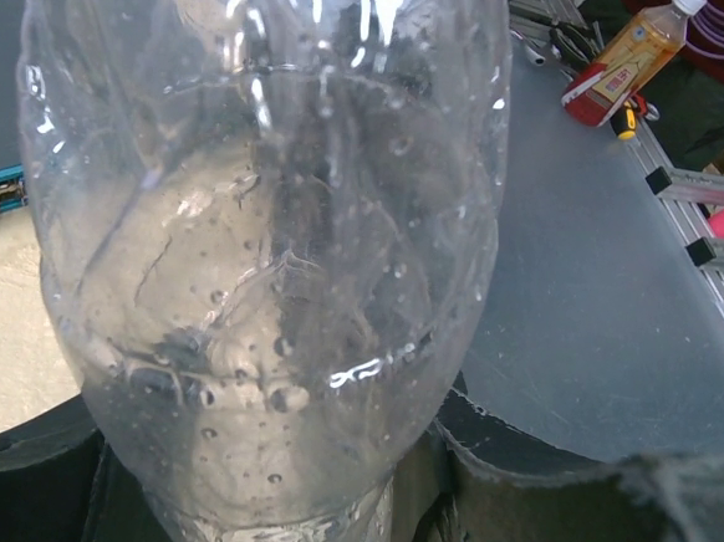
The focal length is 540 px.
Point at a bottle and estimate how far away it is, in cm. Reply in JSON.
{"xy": [649, 40], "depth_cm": 65.6}
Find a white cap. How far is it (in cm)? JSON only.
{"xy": [689, 1], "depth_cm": 64.3}
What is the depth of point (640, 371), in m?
0.524
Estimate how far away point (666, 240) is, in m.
0.671
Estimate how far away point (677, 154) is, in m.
0.813
